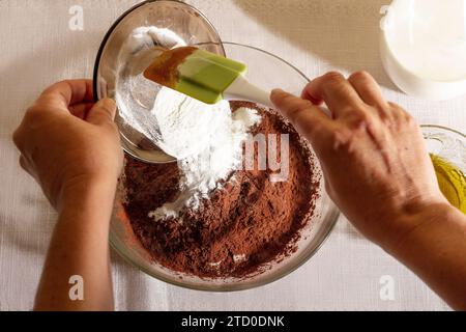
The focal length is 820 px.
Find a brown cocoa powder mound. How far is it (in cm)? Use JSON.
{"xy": [226, 212], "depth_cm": 75.8}
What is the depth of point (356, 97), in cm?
66.4
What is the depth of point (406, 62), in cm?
79.9
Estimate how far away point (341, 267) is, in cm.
80.1
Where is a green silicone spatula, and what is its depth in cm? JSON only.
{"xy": [205, 76], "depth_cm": 69.6}
